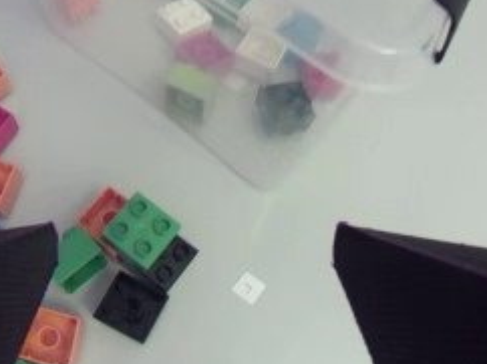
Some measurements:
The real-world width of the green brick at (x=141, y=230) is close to 3.0 cm.
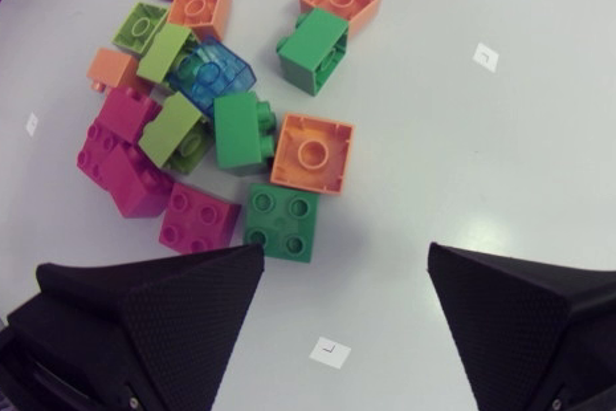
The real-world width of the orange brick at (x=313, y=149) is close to 3.2 cm.
